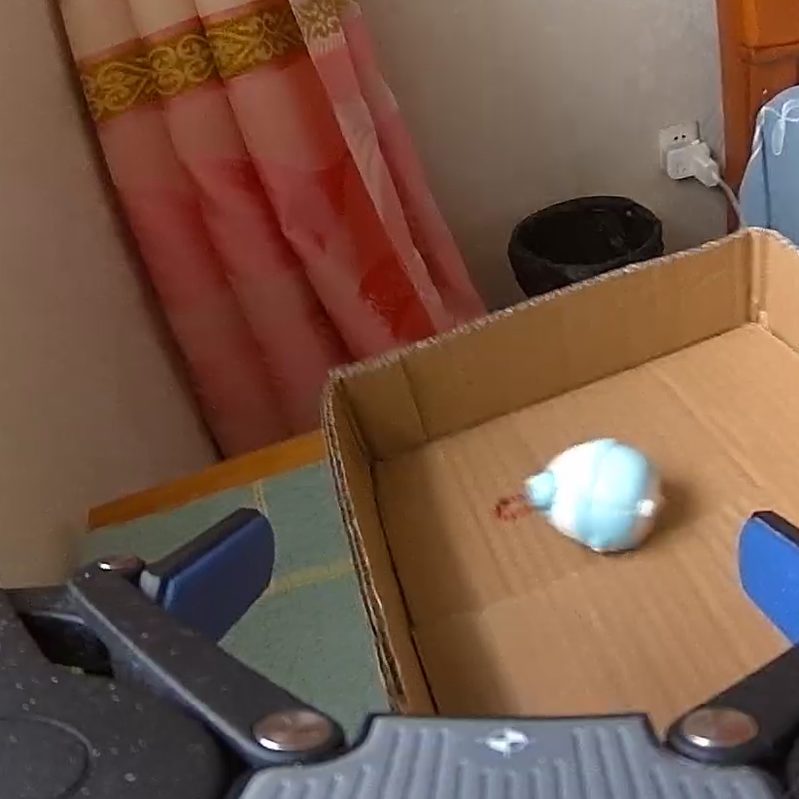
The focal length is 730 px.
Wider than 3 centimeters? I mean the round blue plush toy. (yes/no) yes
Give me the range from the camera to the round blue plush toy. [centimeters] approximately 28.2 centimeters
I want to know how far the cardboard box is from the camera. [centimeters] approximately 37.3 centimeters
